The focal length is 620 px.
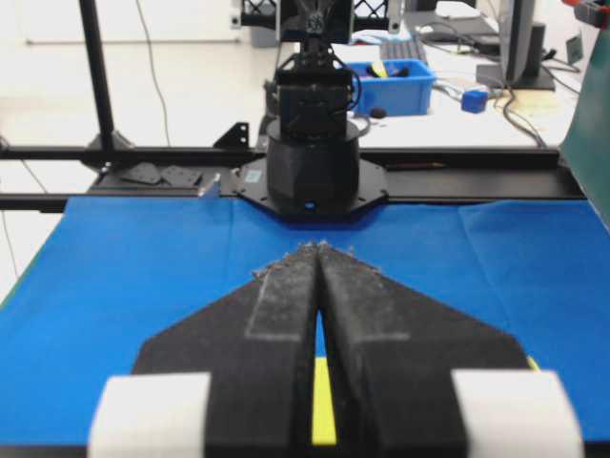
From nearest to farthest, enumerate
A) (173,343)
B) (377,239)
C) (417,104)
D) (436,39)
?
1. (173,343)
2. (377,239)
3. (417,104)
4. (436,39)

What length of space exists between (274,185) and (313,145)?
0.294 feet

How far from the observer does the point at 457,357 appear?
8.3 cm

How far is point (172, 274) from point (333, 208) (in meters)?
0.216

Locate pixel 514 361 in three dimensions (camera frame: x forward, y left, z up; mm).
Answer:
(81, -28, -16)

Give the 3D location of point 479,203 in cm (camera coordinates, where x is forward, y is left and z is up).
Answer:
(83.4, -24.0, 4.6)

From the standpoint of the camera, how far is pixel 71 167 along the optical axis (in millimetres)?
982

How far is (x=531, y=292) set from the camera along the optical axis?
26.00 inches

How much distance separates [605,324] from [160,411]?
633 millimetres

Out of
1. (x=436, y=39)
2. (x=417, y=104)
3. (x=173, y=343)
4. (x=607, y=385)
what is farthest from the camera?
(x=436, y=39)

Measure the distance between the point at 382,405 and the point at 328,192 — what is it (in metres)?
0.703

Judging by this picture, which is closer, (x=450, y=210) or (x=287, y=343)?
(x=287, y=343)

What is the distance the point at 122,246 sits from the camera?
72.5 centimetres

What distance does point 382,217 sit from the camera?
2.608ft

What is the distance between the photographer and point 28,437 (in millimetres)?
477

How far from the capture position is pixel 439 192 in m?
0.854

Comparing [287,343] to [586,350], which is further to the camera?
[586,350]

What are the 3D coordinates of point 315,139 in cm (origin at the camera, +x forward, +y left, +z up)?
(74.9, -1.8, 11.9)

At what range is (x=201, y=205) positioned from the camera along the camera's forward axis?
81.4 cm

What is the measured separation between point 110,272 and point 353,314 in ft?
2.027

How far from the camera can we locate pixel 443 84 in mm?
1384

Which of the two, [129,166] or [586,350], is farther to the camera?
[129,166]
